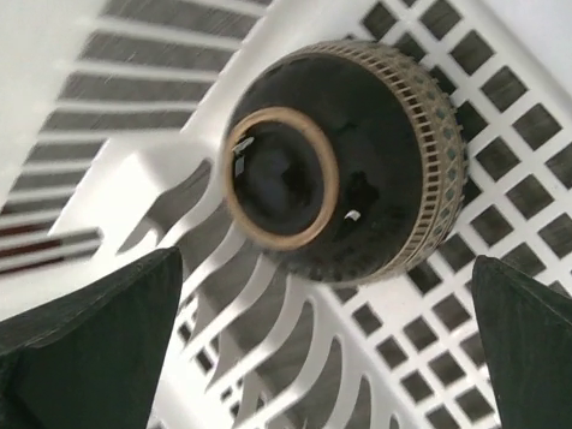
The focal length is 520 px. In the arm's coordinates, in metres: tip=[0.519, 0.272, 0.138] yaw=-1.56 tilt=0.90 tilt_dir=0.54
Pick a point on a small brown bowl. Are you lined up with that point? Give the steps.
Small brown bowl: pixel (349, 177)
Where the gripper would land if lowered vertically: (409, 234)
Error right in the image ≈ -0.015 m
Error up in the image ≈ 0.022 m
Image right, in the arm's axes = (cos(yaw), sin(yaw)) = (cos(-1.56), sin(-1.56)) = (0.011, -1.000)
Image up, in the arm's axes = (-sin(yaw), cos(yaw)) = (1.000, 0.011)
Move = error right · image right + error up · image up = -0.015 · (0.011, -1.000) + 0.022 · (1.000, 0.011) = (0.022, 0.015) m
Target = tip + move = (0.519, 0.272) + (0.022, 0.015) = (0.541, 0.287) m
Length of the move = √(0.022² + 0.015²) = 0.027 m
Lined up (within 0.02 m)? 0.027 ≥ 0.02, so no
